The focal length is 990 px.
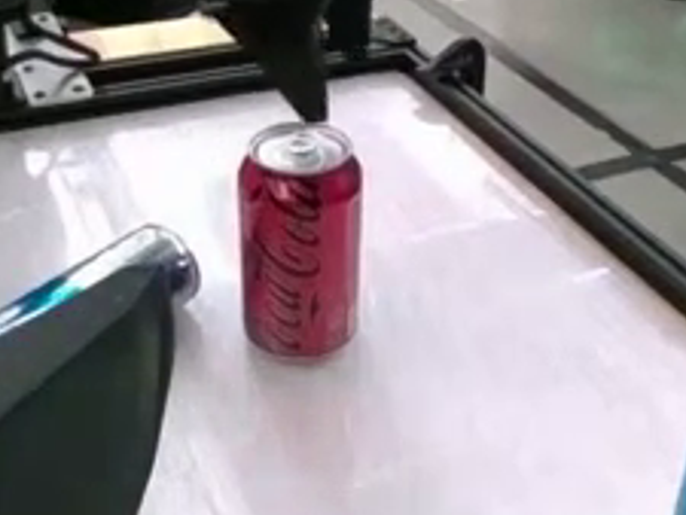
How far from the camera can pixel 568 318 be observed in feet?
1.98

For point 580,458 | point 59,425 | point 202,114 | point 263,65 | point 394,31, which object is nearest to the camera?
point 59,425

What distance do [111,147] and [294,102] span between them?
35.0 centimetres

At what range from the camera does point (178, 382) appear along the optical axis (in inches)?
21.75

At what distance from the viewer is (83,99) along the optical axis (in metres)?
0.81

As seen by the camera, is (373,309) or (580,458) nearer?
(580,458)

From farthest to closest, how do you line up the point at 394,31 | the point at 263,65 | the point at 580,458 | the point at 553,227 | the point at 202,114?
the point at 394,31 → the point at 202,114 → the point at 553,227 → the point at 580,458 → the point at 263,65

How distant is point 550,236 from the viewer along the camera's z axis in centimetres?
68.0

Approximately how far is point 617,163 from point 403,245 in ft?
7.00

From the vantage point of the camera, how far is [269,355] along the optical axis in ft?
1.88

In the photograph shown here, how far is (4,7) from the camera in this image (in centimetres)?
72.1

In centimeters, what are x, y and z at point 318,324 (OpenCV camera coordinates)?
(-1.2, 3.5, 54.6)

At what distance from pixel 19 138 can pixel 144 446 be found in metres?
0.72

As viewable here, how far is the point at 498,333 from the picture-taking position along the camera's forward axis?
1.940 ft

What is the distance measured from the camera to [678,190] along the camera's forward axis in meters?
2.56

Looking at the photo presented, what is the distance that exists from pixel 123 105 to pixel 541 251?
1.229ft

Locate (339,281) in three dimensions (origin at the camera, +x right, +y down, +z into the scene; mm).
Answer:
(-1, 12, 535)

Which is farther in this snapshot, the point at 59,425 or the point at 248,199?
the point at 248,199

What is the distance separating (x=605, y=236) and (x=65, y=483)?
621 mm

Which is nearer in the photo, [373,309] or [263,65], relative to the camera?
[263,65]

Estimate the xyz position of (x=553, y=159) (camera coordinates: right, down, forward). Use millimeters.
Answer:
(158, -74, 732)

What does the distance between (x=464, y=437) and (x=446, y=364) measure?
0.182 ft

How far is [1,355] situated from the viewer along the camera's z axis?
0.274 ft
